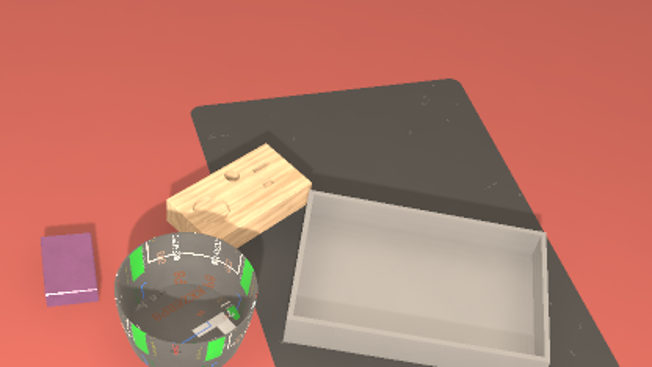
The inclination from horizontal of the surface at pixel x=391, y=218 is 90°.
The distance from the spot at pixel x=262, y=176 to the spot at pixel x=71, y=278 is 8 in.
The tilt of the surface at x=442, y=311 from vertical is 90°.
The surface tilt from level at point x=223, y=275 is 81°.
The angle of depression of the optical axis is 47°.
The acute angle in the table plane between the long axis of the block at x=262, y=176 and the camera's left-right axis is 44°.
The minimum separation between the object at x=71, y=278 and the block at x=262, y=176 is 3 in.
